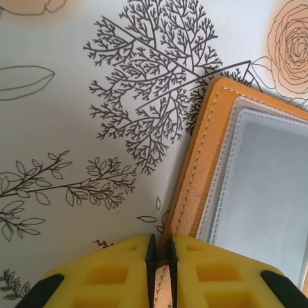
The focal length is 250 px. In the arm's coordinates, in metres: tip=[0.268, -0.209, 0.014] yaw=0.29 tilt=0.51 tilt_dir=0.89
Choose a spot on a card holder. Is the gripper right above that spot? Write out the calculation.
Card holder: pixel (210, 148)
Where the gripper would land: (162, 246)
Error right in the image ≈ 0.017 m
Error up in the image ≈ 0.037 m
Image right, in the arm's axes = (cos(yaw), sin(yaw)) = (cos(0.29), sin(0.29)) = (0.958, 0.286)
Image up, in the arm's axes = (-sin(yaw), cos(yaw)) = (-0.286, 0.958)
Move = error right × image right + error up × image up = 0.017 × (0.958, 0.286) + 0.037 × (-0.286, 0.958) = (0.006, 0.040) m
Target = tip + move = (0.268, -0.209) + (0.006, 0.040) = (0.274, -0.169) m
Distance to move = √(0.006² + 0.040²) = 0.040 m
Lined up (within 0.02 m)? 0.040 ≥ 0.02, so no
